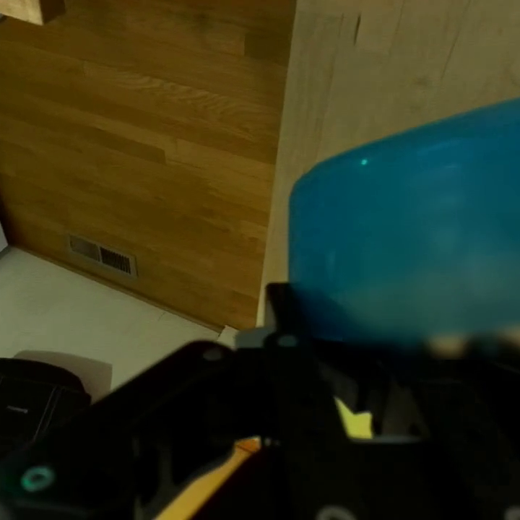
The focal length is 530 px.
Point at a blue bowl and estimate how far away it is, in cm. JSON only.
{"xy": [464, 217], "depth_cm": 11.1}
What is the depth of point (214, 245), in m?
1.74
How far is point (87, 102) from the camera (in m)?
1.59
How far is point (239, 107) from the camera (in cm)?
134.6
